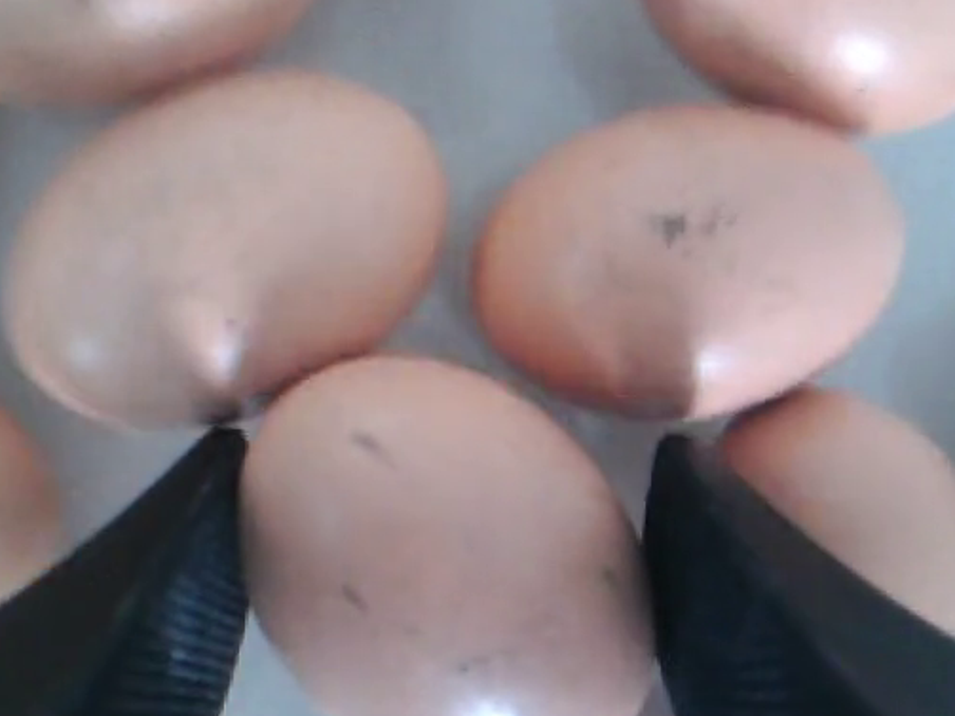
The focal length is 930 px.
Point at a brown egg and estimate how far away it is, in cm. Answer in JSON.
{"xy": [447, 568], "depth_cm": 8.7}
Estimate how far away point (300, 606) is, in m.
0.093
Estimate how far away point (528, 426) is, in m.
0.101
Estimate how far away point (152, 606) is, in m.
0.081
